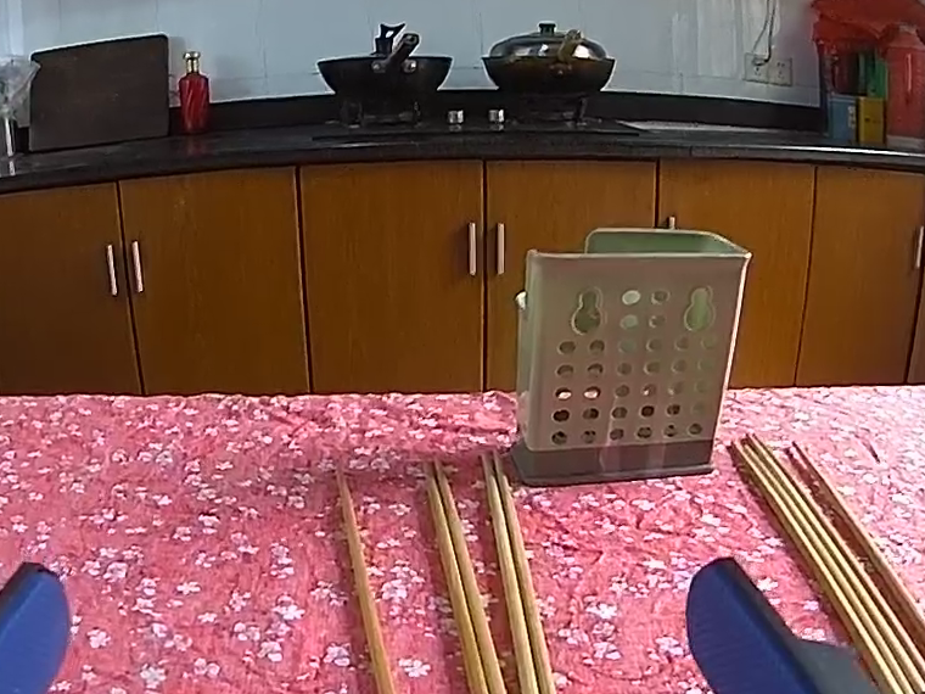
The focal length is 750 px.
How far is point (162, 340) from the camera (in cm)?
156.3
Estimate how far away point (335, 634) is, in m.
0.316
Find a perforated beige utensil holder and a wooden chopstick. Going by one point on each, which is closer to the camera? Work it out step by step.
Perforated beige utensil holder: at (623, 324), depth ≈ 40.1 cm
Wooden chopstick: at (366, 604), depth ≈ 33.2 cm
Depths: 33.2 < 40.1
Answer: wooden chopstick
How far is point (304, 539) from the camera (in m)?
0.391
